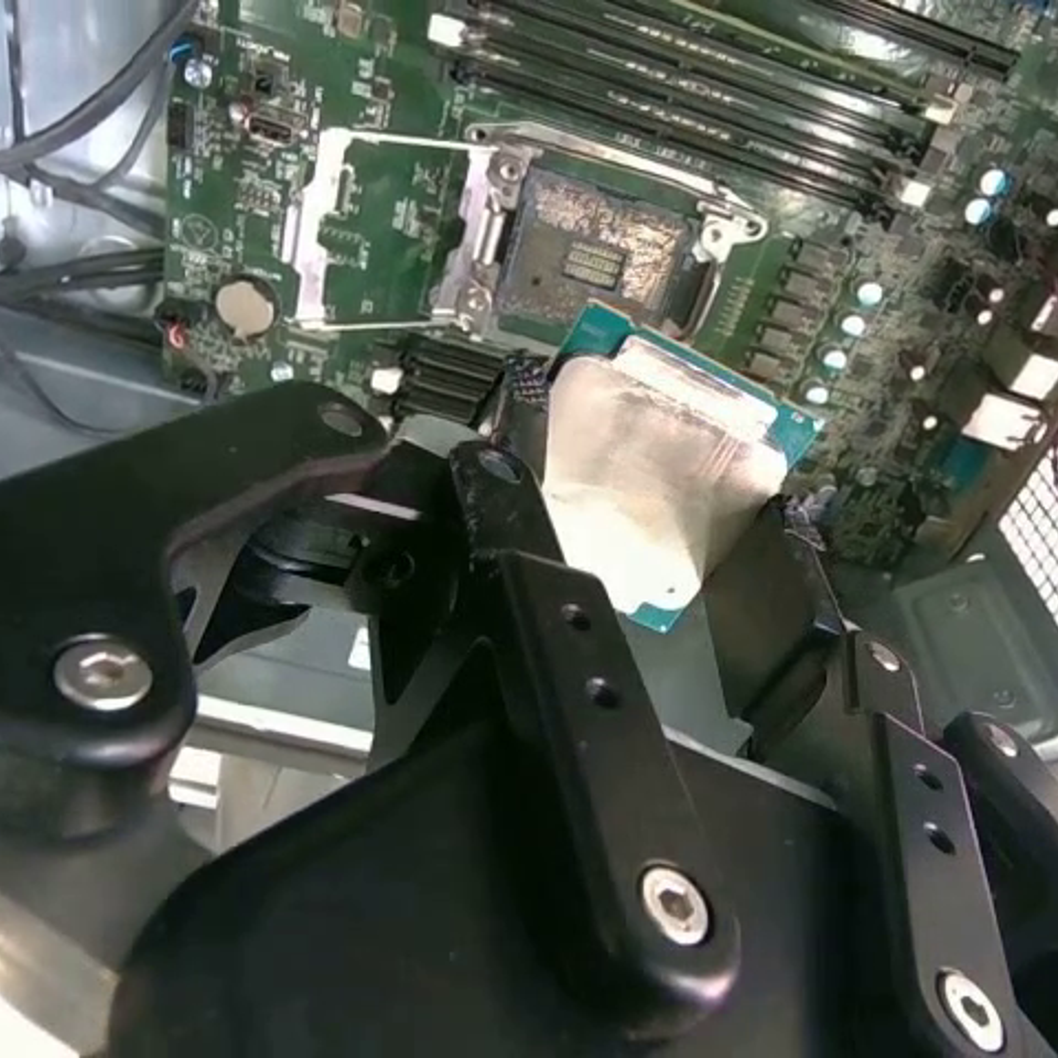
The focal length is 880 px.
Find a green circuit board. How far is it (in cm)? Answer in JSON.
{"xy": [858, 219], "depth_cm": 28.9}
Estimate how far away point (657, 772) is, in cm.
7.2
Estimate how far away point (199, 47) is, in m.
0.262
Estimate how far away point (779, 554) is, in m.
0.139
